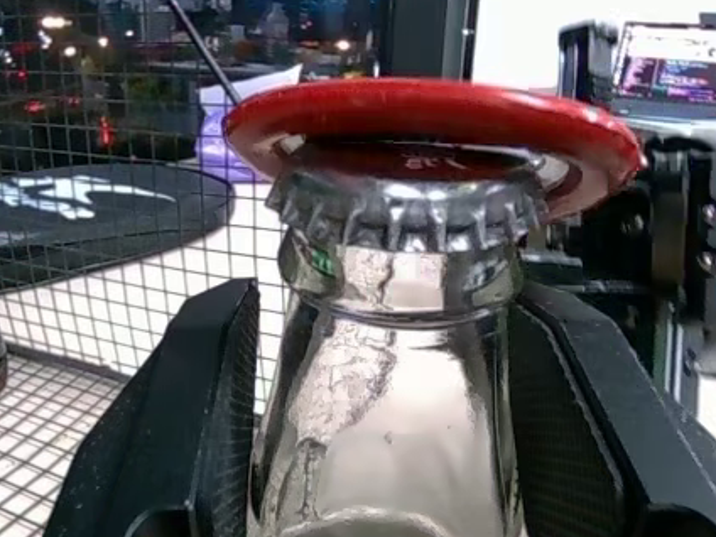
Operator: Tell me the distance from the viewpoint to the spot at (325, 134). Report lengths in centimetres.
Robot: 8.0 cm
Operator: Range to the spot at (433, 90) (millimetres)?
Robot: 71 mm
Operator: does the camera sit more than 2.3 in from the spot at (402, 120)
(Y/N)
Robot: Y
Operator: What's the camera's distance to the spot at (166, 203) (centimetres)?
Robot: 58.8 cm
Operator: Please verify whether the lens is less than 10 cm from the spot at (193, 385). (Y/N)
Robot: Y
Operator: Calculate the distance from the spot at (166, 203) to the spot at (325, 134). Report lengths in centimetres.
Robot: 53.6 cm
